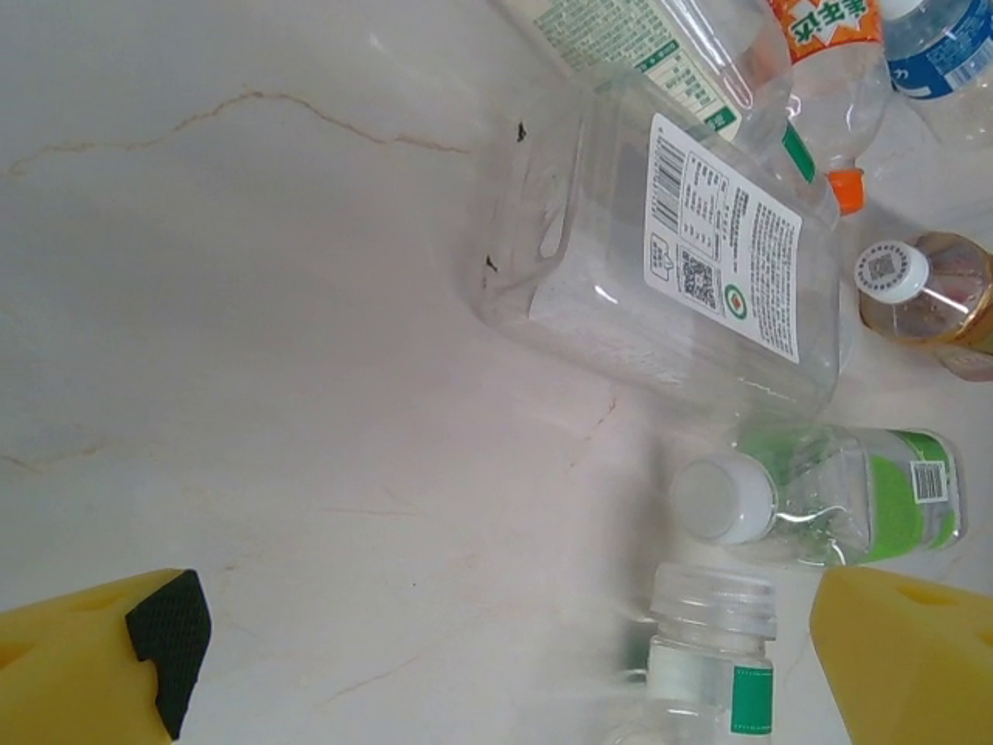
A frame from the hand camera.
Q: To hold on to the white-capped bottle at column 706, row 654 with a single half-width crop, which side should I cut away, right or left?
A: Left
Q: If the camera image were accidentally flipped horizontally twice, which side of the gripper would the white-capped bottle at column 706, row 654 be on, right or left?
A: Right
